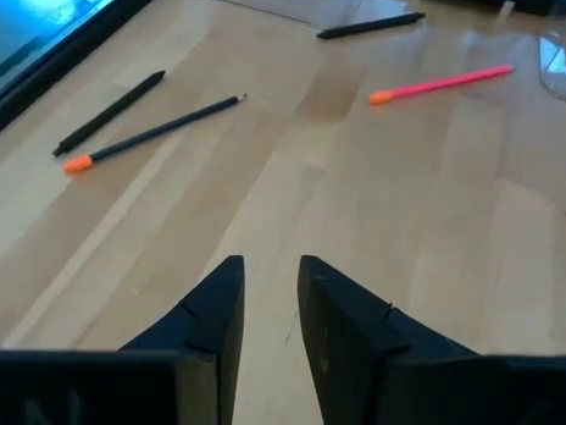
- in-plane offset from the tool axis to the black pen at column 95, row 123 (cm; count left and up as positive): [+14.4, +0.4]
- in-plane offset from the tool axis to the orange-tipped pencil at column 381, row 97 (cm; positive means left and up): [-13.4, +2.6]
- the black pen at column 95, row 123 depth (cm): 37.1
